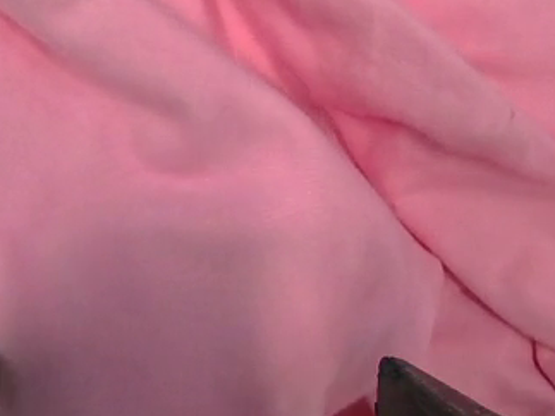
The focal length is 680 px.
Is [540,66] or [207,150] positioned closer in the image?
[207,150]

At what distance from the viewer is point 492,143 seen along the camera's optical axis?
163mm

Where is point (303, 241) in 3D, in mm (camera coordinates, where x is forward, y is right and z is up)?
(151, 5, -8)

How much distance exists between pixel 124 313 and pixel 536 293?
10.8 cm

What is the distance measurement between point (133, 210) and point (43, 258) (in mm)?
23

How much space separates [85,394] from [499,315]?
10.9cm

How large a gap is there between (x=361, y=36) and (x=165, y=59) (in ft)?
0.14

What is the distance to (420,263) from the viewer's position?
167 millimetres

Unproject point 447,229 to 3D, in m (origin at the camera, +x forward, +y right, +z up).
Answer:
(0.178, 0.043, -0.006)

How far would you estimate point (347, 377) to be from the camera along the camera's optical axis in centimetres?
15.8

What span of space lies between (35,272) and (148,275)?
0.03m

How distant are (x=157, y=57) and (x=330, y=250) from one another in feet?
0.18

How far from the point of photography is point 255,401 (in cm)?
14.8

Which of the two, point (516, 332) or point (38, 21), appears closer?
point (38, 21)

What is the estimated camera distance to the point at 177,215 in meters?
0.15

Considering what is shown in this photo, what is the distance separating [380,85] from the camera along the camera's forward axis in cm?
15.9

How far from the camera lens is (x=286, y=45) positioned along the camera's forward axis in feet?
0.54

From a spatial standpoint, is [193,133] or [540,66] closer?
[193,133]

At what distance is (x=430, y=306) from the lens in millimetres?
170

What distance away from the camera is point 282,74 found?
6.80 inches

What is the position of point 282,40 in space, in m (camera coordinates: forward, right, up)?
(0.165, 0.001, 0.039)
